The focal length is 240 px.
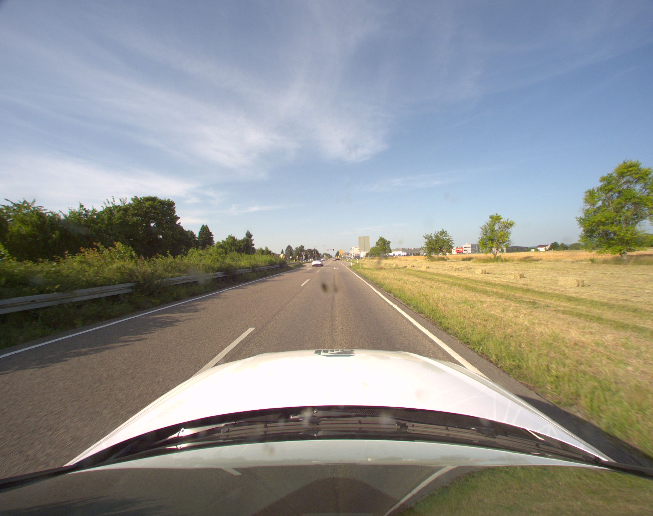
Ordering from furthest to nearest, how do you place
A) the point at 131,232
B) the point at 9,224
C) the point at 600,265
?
the point at 131,232 > the point at 600,265 > the point at 9,224

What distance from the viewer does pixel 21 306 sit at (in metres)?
5.18

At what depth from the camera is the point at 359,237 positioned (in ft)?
105

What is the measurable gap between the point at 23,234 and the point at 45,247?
163 centimetres

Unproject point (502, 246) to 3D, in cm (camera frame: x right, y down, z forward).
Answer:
(2431, -139, 3473)

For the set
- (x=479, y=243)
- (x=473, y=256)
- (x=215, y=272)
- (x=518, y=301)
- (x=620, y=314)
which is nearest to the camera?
(x=620, y=314)

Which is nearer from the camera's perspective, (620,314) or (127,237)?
(620,314)

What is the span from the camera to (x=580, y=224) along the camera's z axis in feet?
73.9

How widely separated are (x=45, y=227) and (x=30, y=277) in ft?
80.6

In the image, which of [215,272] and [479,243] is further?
[479,243]

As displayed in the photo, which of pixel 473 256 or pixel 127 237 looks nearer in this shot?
pixel 127 237

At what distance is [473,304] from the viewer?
26.2ft

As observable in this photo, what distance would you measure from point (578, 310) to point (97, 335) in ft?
39.5

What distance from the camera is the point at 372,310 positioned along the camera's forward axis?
6953 millimetres

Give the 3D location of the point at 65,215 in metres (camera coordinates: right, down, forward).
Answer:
(-26.66, -4.05, 24.55)

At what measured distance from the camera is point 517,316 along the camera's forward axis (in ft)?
20.9

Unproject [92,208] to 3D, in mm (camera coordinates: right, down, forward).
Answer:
(-26618, -5308, 27241)

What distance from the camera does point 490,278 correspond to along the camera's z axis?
1598cm

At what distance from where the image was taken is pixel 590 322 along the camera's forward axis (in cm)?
609

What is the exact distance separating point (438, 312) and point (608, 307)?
20.4 feet

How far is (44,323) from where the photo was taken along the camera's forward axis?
5742 millimetres

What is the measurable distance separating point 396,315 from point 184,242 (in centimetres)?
3976

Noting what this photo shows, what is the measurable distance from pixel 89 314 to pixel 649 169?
121ft
